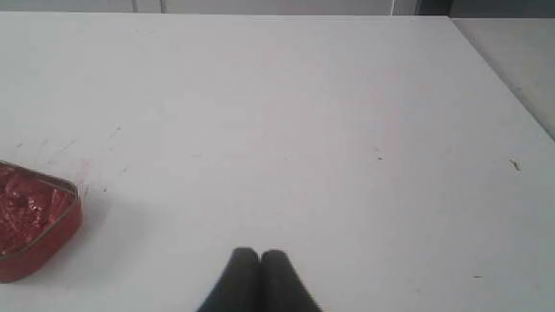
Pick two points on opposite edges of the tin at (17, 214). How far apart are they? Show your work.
Real size ≈ 5.6 cm
Endpoints: (17, 165), (17, 279)
Apparent size = 279 - 165 = 114 px
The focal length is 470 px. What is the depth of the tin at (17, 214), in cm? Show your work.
Depth = focal length · real size / apparent size = 470 · 5.6 / 114 = 23.1 cm
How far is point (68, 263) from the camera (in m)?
0.226
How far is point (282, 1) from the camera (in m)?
0.561
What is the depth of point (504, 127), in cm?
31.9
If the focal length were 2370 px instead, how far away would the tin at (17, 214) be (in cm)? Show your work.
Depth = focal length · real size / apparent size = 2370 · 5.6 / 114 = 116.4 cm
